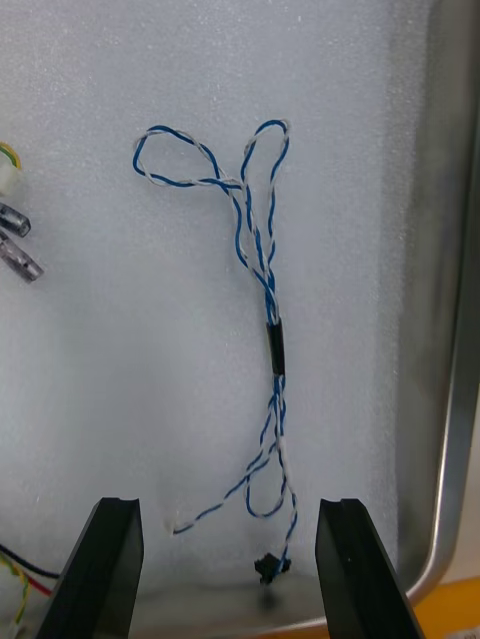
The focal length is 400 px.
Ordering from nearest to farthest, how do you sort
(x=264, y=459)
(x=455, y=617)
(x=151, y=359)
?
(x=151, y=359) → (x=264, y=459) → (x=455, y=617)

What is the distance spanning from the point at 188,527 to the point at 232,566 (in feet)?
0.097

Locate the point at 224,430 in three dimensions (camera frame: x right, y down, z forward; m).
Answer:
(-0.003, 0.044, 0.154)

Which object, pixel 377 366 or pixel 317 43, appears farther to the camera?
pixel 377 366

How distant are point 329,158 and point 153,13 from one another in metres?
0.065

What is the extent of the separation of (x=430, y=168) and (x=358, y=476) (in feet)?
0.413

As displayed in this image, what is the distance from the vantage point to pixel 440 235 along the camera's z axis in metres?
0.129

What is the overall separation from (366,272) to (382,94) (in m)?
0.057

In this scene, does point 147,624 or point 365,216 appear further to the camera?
point 147,624

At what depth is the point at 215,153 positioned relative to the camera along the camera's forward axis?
121 mm

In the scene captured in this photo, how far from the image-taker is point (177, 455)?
6.09 inches

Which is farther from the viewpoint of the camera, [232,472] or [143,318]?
[232,472]

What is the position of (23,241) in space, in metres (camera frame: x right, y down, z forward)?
(-0.065, -0.024, 0.122)

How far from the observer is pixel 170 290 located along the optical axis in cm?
13.3

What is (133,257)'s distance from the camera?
12.8 centimetres

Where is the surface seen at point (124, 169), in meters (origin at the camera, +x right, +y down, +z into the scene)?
(-0.033, -0.046, 0.120)

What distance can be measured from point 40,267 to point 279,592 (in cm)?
16.3

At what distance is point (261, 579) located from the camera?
0.169 meters

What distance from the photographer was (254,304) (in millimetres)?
139

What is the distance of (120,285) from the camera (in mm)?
131

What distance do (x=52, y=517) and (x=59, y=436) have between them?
3.8 cm

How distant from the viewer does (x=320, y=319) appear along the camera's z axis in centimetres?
14.4

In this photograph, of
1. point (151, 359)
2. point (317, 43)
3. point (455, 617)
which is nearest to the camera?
point (317, 43)
